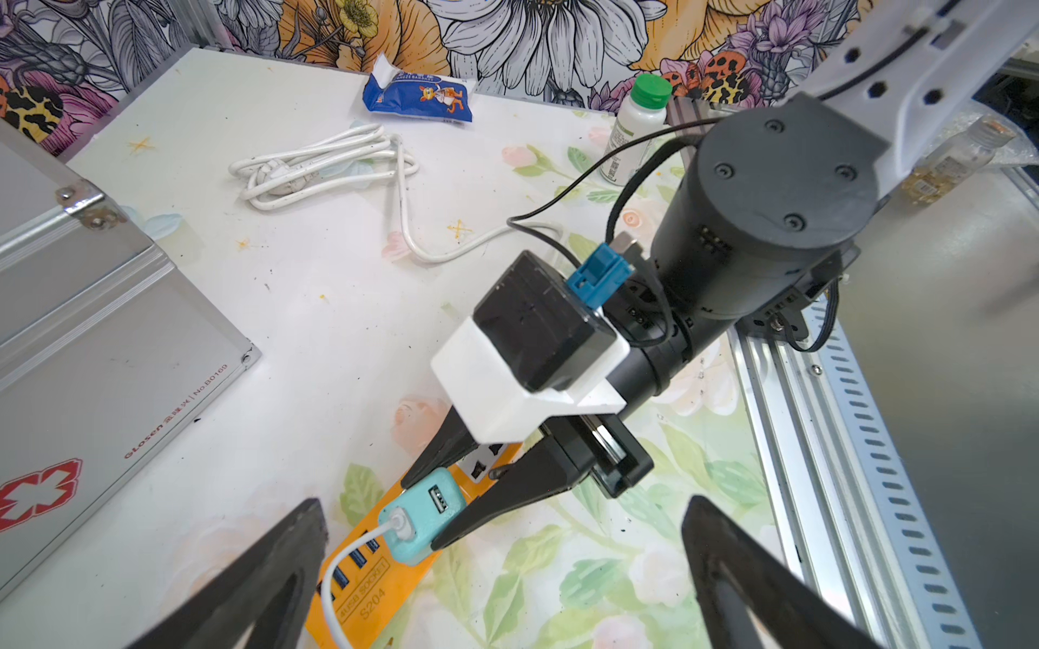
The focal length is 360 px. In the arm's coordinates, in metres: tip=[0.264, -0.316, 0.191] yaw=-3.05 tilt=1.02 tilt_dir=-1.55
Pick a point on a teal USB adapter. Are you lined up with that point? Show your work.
Teal USB adapter: pixel (421, 517)
Going straight down, the gripper lands at: (477, 538)
Offset right in the picture ≈ -0.032 m
Offset up in the picture ≈ 0.006 m
Picture right, in the arm's axes = (cos(yaw), sin(yaw)) = (cos(-3.05), sin(-3.05)) = (-0.996, -0.091)
Picture up, in the arm's axes = (-sin(yaw), cos(yaw)) = (0.091, -0.996)
Move = offset right · picture right + offset up · picture up = -0.032 · (-0.996, -0.091) + 0.006 · (0.091, -0.996) = (0.032, -0.003) m
Goal = tip + move = (0.264, -0.316) + (0.032, -0.003) = (0.296, -0.319) m
Length of the move = √(0.032² + (-0.003)²) = 0.032 m
Lined up (within 0.02 m)? 0.032 ≥ 0.02, so no
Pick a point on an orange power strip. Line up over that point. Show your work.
Orange power strip: pixel (365, 595)
Going straight down, the gripper lands at: (477, 538)
Offset right in the picture ≈ -0.066 m
Offset up in the picture ≈ -0.028 m
Picture right, in the arm's axes = (cos(yaw), sin(yaw)) = (cos(-3.05), sin(-3.05)) = (-0.996, -0.091)
Picture up, in the arm's axes = (-sin(yaw), cos(yaw)) = (0.091, -0.996)
Move = offset right · picture right + offset up · picture up = -0.066 · (-0.996, -0.091) + (-0.028) · (0.091, -0.996) = (0.063, 0.034) m
Goal = tip + move = (0.264, -0.316) + (0.063, 0.034) = (0.327, -0.282) m
Length of the move = √(0.063² + 0.034²) = 0.072 m
Lined up before the move (within 0.02 m)? 0.072 ≥ 0.02, so no
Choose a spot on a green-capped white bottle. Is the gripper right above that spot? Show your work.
Green-capped white bottle: pixel (638, 128)
Going straight down, the gripper lands at: (477, 538)
Offset right in the picture ≈ 0.158 m
Offset up in the picture ≈ 0.362 m
Picture right, in the arm's axes = (cos(yaw), sin(yaw)) = (cos(-3.05), sin(-3.05)) = (-0.996, -0.091)
Picture up, in the arm's axes = (-sin(yaw), cos(yaw)) = (0.091, -0.996)
Move = offset right · picture right + offset up · picture up = 0.158 · (-0.996, -0.091) + 0.362 · (0.091, -0.996) = (-0.124, -0.375) m
Goal = tip + move = (0.264, -0.316) + (-0.124, -0.375) = (0.140, -0.691) m
Length of the move = √((-0.124)² + (-0.375)²) = 0.395 m
Lined up (within 0.02 m)? 0.395 ≥ 0.02, so no
